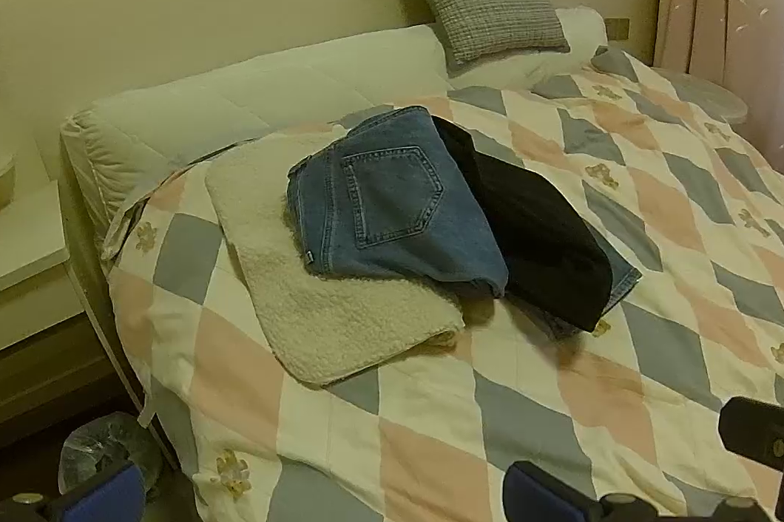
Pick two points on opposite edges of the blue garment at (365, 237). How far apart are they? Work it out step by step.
True span ≈ 22.4 cm
Opposite edges: (306, 263), (471, 191)
Span in pixels = √((471 - 306)² + (263 - 191)²) = 180 px
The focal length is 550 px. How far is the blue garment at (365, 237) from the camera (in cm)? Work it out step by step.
Distance from the camera = focal length × true span / span in pixels = 550 × 22.4 / 180 = 68.4 cm
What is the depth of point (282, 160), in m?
0.83
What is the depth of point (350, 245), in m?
0.68
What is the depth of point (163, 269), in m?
0.80
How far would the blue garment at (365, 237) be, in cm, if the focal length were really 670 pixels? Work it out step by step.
Distance from the camera = focal length × true span / span in pixels = 670 × 22.4 / 180 = 83.4 cm
